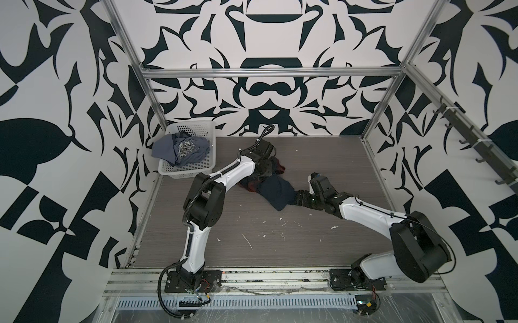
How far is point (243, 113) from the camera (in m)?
1.154
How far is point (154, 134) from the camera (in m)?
1.113
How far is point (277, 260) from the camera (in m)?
0.806
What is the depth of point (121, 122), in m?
0.843
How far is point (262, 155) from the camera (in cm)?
77.9
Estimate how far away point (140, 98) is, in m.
1.007
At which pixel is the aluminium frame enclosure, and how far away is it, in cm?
(144, 73), 94.1 cm
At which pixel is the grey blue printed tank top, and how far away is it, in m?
(182, 149), 1.071 m
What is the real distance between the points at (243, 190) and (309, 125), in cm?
56.5
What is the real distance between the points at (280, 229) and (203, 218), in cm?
45.1
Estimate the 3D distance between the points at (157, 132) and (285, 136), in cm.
74.4
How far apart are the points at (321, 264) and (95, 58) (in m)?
1.111
